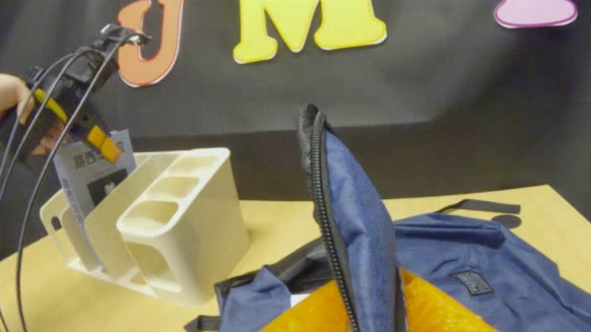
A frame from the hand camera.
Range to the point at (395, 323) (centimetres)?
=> 9.6 centimetres
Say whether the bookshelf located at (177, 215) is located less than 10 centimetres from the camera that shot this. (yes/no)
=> No
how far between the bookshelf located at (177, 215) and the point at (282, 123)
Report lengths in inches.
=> 15.3 inches
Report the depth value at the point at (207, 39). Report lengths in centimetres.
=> 74.2 centimetres
